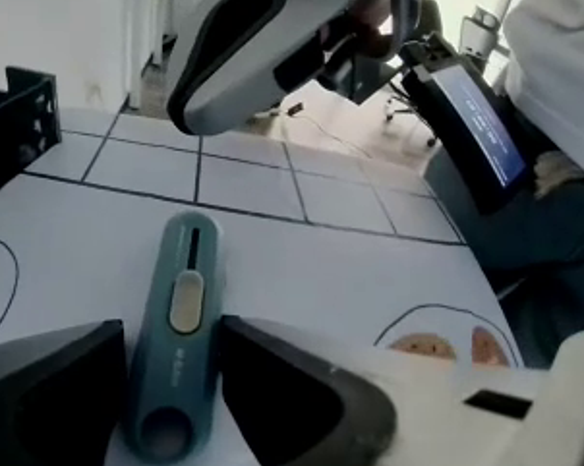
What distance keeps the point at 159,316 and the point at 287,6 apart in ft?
0.486

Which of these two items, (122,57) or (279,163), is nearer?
(279,163)

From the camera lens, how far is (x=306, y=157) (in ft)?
0.764

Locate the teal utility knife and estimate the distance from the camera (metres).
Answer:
(175, 321), 0.099 metres

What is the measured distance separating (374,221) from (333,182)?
40 millimetres

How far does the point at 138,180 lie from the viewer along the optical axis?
0.149 m

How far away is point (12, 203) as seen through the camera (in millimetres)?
100

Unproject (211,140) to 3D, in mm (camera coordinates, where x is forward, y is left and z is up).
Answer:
(202, 56, 68)

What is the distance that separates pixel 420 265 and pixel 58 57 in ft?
2.656

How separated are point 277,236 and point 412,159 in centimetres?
213.7

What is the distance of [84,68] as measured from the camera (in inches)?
24.83

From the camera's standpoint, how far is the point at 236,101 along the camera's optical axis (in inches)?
4.78

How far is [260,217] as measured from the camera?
171mm

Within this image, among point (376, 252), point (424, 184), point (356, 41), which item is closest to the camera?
point (356, 41)

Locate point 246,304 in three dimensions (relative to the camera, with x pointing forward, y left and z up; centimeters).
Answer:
(13.1, 1.9, -3.2)

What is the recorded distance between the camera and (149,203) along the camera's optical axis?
0.467ft

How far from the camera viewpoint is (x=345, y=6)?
0.379ft

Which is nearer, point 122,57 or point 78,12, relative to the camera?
point 78,12
